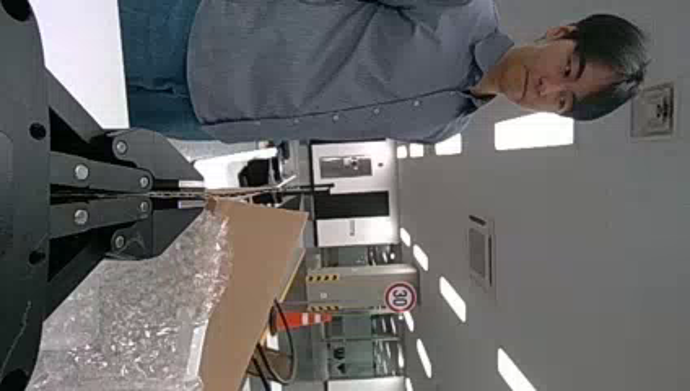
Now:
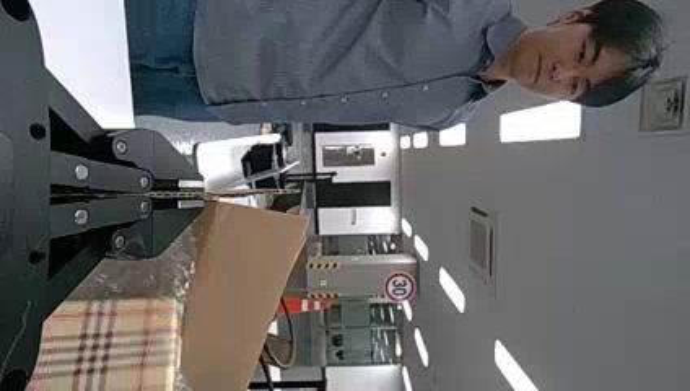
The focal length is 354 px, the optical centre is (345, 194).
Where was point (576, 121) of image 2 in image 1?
[569, 129]
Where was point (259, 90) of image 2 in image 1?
[252, 109]
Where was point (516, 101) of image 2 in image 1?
[509, 111]
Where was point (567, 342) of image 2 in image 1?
[569, 350]
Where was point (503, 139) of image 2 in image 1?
[498, 147]
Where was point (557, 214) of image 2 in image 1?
[554, 220]
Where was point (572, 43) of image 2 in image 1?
[557, 58]
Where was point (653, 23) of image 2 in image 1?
[635, 39]
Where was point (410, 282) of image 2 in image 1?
[411, 292]
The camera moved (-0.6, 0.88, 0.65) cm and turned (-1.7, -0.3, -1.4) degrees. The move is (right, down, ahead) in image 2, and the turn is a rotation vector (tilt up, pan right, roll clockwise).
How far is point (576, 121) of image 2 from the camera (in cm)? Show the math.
In image 1: (569, 129)
Lens distortion: small
Corrected for the turn = (569, 129) rotated by (1.7, 0.3, 1.4) degrees = (575, 123)
Disparity in y = 123 - 121 = 2 px, too small to triangulate
Estimated depth: about 236.1 cm
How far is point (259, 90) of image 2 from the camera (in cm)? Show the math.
In image 1: (252, 109)
Lens distortion: small
Corrected for the turn = (252, 109) rotated by (1.7, 0.3, 1.4) degrees = (256, 96)
Disparity in y = 96 - 90 = 6 px, too small to triangulate
Estimated depth: about 71.2 cm
